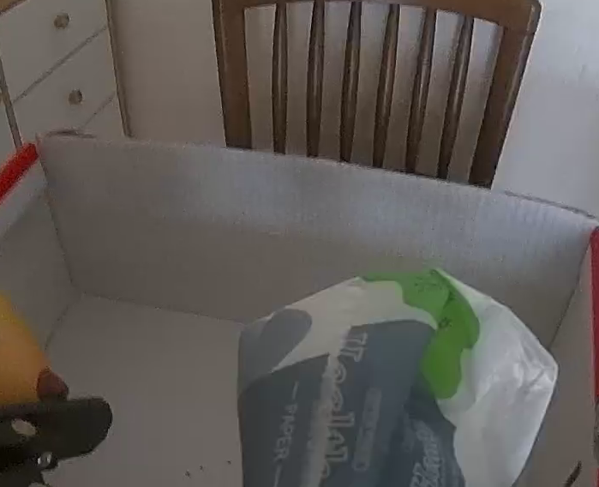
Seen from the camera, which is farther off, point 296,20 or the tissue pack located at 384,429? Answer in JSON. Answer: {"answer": "point 296,20"}
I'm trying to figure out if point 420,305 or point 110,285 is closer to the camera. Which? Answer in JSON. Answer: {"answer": "point 420,305"}
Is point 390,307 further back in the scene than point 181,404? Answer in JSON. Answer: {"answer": false}
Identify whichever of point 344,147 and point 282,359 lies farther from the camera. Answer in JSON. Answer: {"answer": "point 344,147"}
